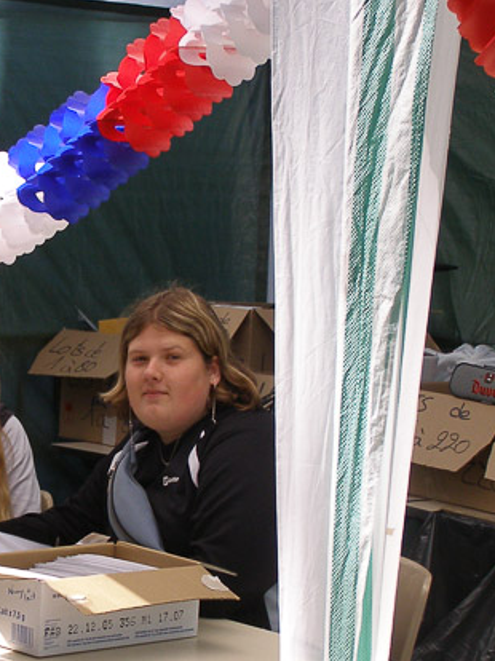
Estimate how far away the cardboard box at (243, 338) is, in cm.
464.1
